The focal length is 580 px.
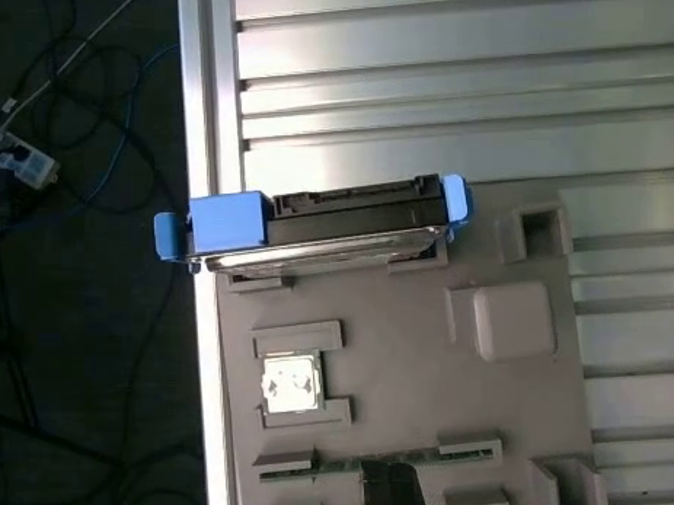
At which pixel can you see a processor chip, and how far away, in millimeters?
(288, 387), 342 millimeters

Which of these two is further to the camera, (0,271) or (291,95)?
(0,271)

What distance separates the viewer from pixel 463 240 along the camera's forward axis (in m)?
0.354

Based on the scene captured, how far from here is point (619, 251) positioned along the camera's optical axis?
0.354 m

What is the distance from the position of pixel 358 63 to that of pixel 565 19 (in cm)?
13.3

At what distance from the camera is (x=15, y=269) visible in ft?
3.976

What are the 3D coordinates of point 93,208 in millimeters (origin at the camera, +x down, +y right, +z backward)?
(-91, -510, -1211)

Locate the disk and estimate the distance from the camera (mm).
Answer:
(319, 223), 214 mm

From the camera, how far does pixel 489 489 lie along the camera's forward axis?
0.341 meters

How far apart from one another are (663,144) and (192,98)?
0.299 metres

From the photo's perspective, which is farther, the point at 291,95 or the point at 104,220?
the point at 104,220

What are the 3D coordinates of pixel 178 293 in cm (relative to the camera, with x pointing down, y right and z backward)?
(8.5, -32.8, -119.1)

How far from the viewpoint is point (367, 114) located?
371 mm

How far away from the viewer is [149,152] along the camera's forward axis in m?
1.214

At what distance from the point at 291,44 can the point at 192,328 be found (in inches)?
35.40

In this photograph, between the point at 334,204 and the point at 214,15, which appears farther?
the point at 214,15

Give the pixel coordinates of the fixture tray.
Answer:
(500, 395)

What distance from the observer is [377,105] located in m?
0.370

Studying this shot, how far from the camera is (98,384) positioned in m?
1.188

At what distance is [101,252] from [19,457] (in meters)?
0.467
